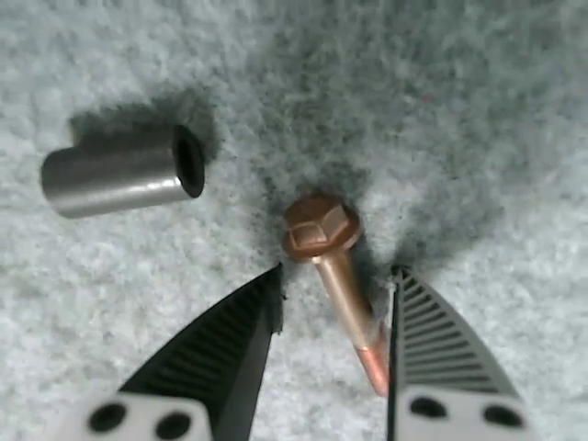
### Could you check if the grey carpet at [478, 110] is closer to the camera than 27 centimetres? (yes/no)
Yes

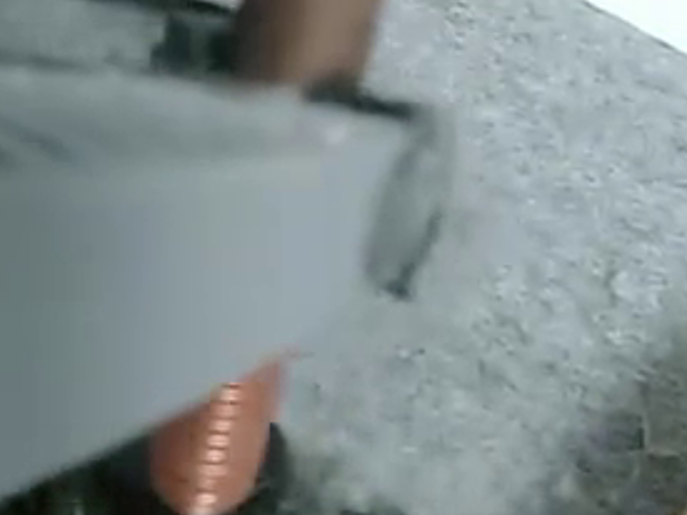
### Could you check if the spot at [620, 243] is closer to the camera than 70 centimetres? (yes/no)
Yes

